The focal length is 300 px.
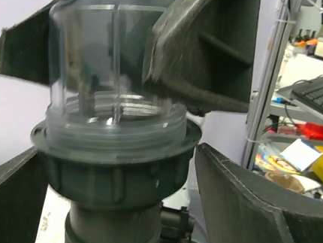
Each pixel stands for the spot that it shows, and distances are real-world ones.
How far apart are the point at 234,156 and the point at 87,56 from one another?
0.872 metres

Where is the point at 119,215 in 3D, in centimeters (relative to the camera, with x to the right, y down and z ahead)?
(-1.5, 3.4, 10.6)

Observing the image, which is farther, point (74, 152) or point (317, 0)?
point (317, 0)

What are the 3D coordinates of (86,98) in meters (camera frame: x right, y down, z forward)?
(-0.025, -0.008, 0.097)

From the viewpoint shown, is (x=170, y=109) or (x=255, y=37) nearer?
(x=170, y=109)

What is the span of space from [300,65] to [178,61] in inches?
159.37

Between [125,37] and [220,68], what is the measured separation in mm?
55

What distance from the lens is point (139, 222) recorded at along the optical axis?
11.1cm

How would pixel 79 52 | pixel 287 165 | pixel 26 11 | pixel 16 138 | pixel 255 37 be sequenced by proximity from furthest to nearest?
pixel 287 165 → pixel 16 138 → pixel 26 11 → pixel 255 37 → pixel 79 52

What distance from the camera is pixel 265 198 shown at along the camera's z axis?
83mm

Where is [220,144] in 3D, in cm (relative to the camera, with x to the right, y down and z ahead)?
(17.8, 7.0, 90.8)

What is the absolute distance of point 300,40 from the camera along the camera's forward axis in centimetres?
403.8

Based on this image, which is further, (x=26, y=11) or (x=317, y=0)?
(x=26, y=11)

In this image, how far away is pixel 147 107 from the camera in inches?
3.89

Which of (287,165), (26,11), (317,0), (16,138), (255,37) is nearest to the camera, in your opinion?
(255,37)

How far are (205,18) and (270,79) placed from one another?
753 millimetres

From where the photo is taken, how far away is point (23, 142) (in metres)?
0.873

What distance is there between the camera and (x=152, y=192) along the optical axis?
10.3 cm

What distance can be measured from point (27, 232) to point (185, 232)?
20.89 inches

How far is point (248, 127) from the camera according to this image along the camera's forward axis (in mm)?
879

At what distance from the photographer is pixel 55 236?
2.164 ft

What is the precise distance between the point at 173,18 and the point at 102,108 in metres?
0.036

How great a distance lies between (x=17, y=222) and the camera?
0.338 ft
